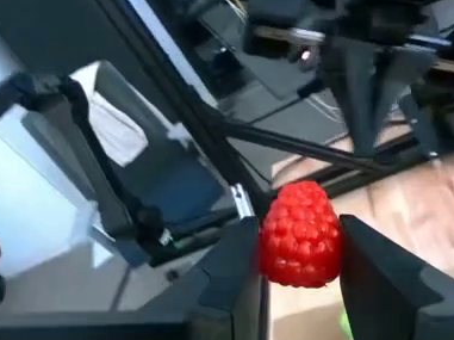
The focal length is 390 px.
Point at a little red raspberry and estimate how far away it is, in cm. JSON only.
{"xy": [299, 234], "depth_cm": 9.7}
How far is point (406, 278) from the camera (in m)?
0.07
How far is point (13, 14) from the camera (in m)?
2.45
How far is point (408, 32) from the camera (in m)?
0.26
